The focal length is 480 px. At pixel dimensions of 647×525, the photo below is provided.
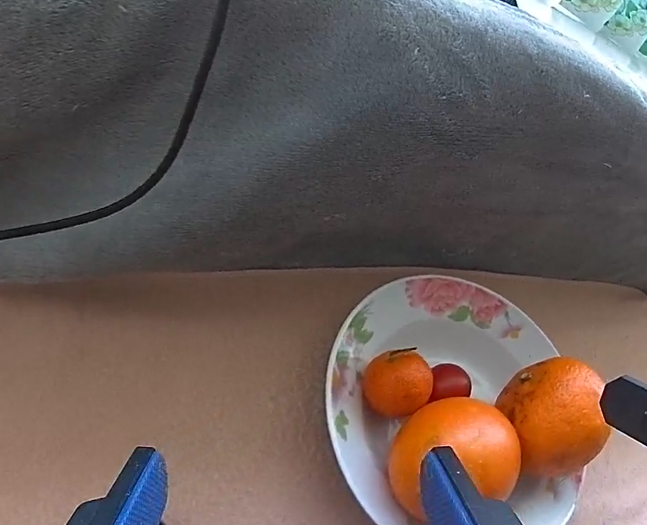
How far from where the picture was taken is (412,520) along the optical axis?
0.664 ft

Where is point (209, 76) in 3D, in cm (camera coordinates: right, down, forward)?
(-4.6, -7.9, 18.8)

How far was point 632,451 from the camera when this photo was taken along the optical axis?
0.973 feet

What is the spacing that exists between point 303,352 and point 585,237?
0.241 metres

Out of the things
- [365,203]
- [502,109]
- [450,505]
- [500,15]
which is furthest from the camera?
[365,203]

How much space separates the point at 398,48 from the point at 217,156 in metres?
0.094

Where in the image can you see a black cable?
[13, 232]

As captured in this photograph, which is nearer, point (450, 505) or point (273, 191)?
point (450, 505)

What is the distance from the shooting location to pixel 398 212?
26.8 cm

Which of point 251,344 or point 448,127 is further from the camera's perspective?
point 251,344

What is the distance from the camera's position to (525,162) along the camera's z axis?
25.9 cm

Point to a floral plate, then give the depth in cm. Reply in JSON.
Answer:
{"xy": [466, 322], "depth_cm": 30.5}

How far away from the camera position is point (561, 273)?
0.371 metres

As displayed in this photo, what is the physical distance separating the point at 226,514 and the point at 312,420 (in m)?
0.068

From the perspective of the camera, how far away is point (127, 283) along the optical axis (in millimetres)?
257

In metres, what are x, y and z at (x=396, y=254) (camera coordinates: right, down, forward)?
(0.047, -0.006, 0.306)

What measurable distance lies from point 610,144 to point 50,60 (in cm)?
30.4

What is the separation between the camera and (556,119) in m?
0.237

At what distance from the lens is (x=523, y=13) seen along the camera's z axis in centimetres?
20.9
